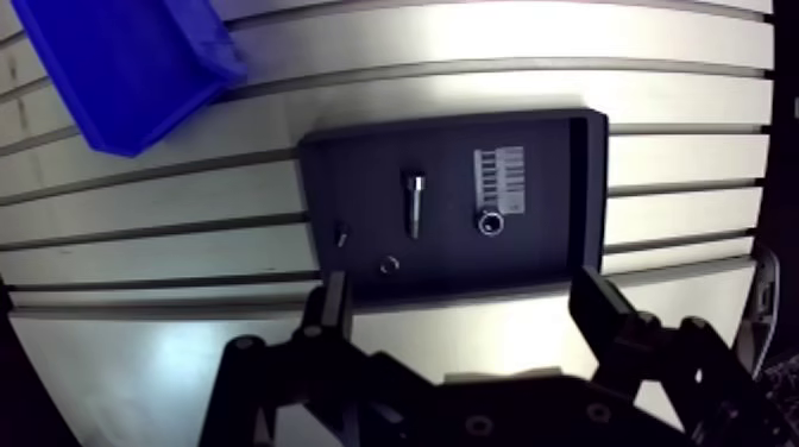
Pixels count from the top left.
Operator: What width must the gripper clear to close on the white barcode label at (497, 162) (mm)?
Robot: 35 millimeters.
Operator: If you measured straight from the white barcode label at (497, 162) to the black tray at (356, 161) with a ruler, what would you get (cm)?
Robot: 10.0 centimeters.
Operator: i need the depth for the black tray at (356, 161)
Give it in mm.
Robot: 318 millimeters.
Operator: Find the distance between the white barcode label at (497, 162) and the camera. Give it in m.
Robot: 0.313 meters.
